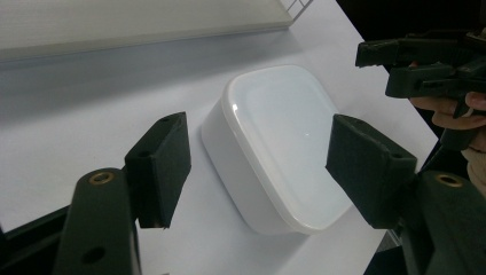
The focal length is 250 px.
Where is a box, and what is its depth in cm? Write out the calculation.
Location: (281, 142)
Edges: (261, 69), (286, 233)
Size in the image = sqrt((286 - 261)^2 + (233 - 69)^2) = 166 px
Actual size ≈ 12.1 cm
Depth = focal length * actual size / size in the image = 250 * 12.1 / 166 = 18.2 cm
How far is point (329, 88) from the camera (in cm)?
36.4
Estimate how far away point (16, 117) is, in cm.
15.5
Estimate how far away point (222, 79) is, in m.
0.259
